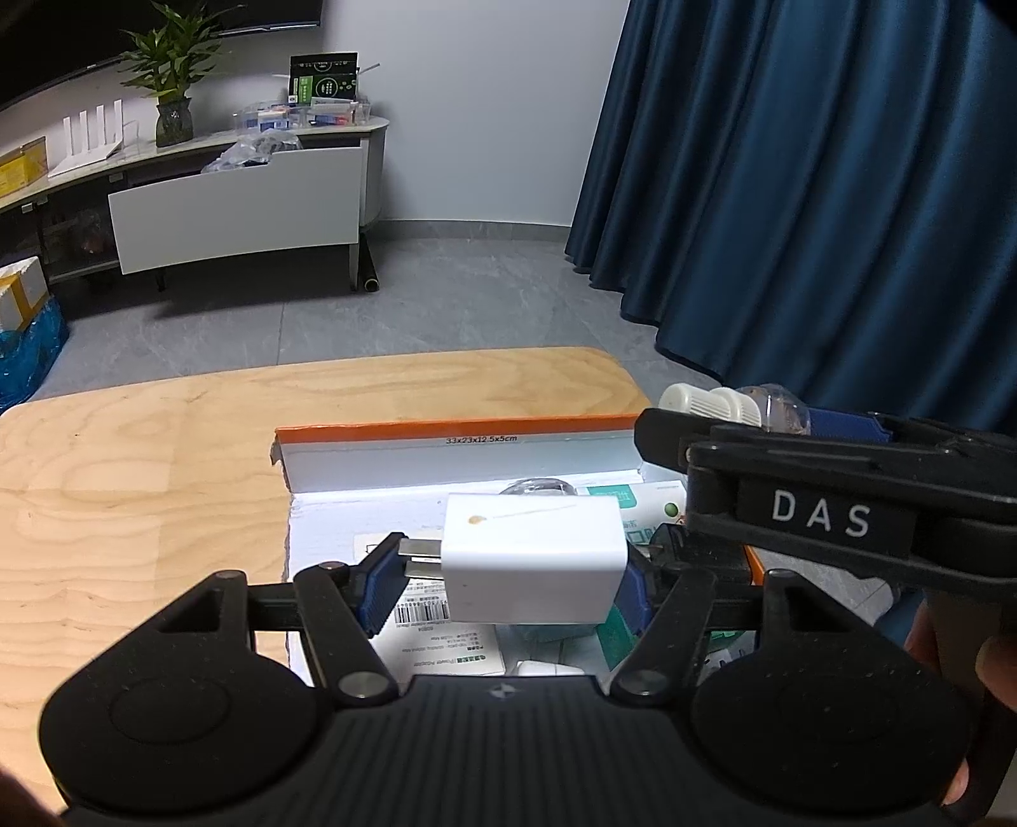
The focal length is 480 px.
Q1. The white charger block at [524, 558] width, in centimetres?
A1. 4.5 centimetres.

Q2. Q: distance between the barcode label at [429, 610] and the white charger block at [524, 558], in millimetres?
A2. 83 millimetres.

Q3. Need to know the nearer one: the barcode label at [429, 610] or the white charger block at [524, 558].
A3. The white charger block.

